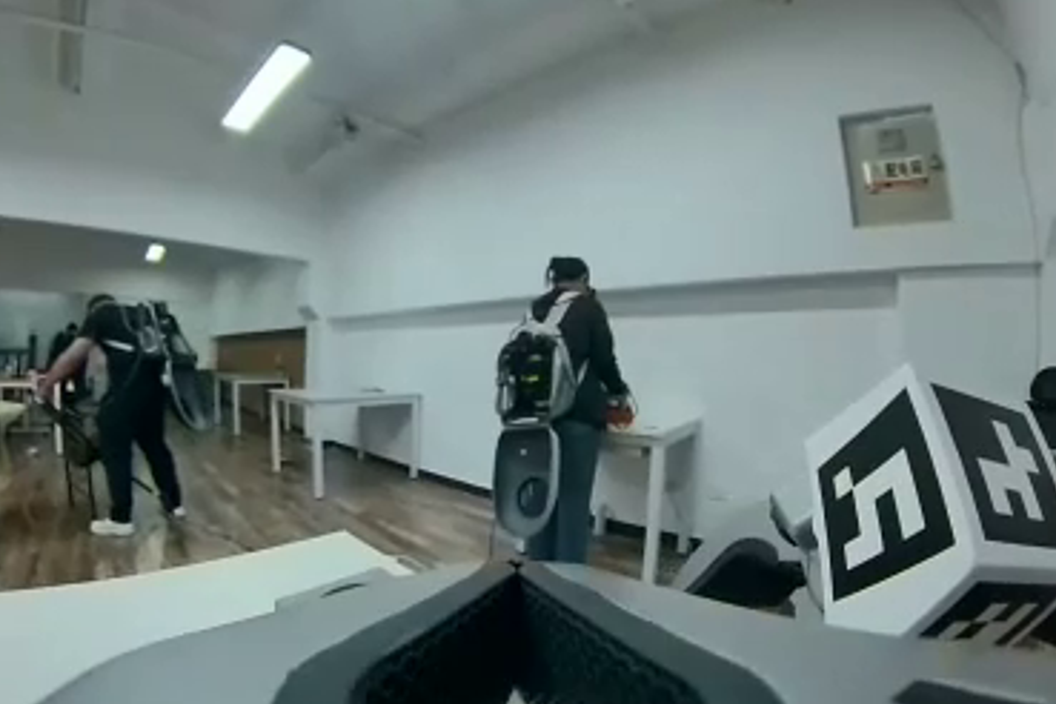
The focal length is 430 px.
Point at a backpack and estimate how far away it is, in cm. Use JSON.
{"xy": [539, 382], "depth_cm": 172.3}
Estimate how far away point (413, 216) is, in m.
3.52
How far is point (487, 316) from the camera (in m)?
3.08
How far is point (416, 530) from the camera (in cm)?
245.7
